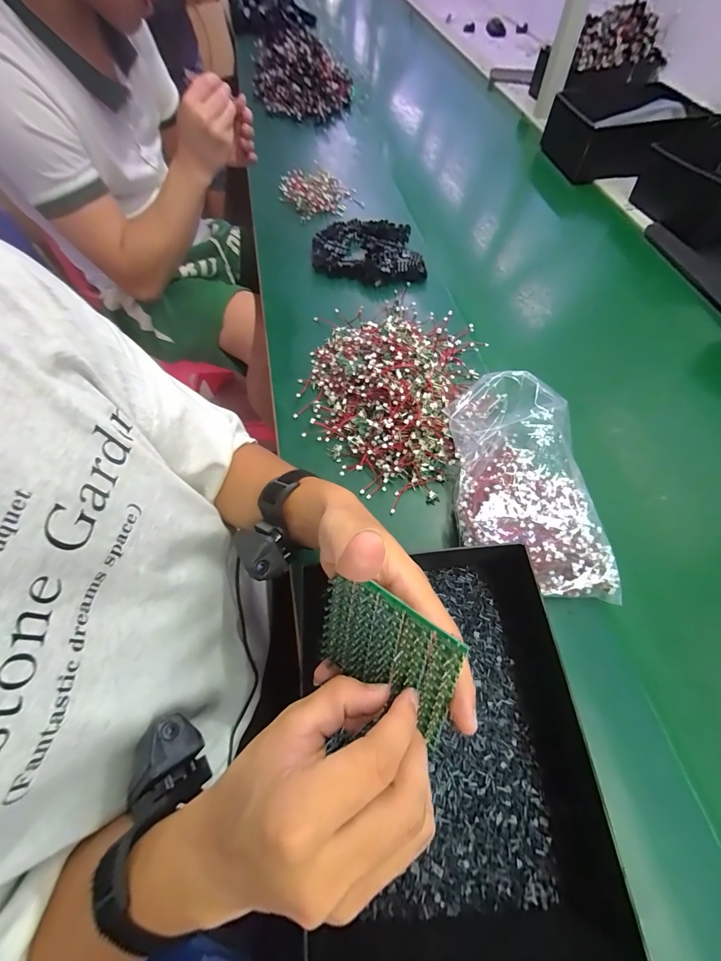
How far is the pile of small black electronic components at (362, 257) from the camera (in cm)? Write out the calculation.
Edge pixels: (311, 261), (424, 261)
Physical span ≈ 19.3 cm
Span in pixels = 424 − 311 = 113 px
Focal length ≈ 360 px
Distance = focal length × physical span / span in pixels = 360 × 19.3 / 113 = 61.5 cm
